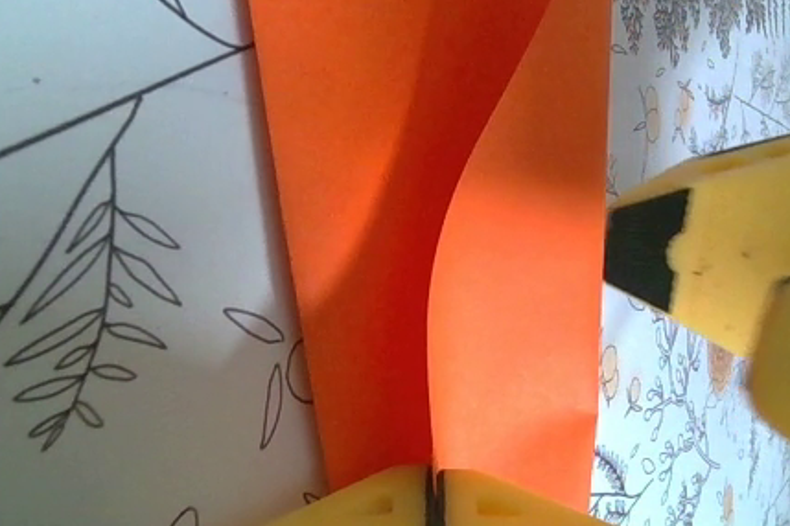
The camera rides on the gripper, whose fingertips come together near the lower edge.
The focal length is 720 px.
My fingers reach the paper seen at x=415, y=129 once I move 3 mm left, 42 mm up and 26 mm forward.
